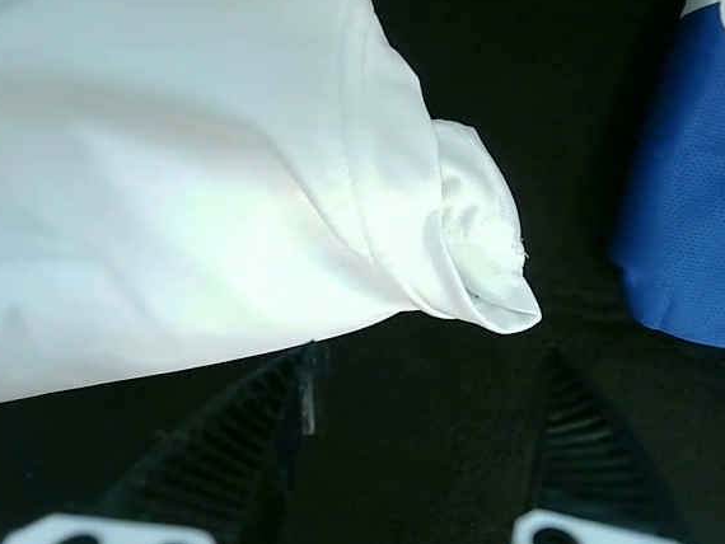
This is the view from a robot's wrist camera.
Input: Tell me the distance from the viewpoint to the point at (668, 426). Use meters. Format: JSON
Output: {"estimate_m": 0.223}
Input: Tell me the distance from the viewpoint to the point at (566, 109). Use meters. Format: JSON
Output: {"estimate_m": 0.197}
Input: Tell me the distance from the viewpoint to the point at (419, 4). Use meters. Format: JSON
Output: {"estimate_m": 0.189}
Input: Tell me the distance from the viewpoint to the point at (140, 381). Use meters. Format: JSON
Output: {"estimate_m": 0.219}
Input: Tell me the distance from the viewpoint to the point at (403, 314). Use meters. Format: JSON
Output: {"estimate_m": 0.212}
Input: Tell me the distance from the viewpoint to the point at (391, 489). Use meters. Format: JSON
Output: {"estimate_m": 0.230}
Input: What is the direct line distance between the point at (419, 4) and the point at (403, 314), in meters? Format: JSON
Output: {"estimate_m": 0.106}
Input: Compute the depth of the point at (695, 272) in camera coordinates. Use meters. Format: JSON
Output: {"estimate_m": 0.186}
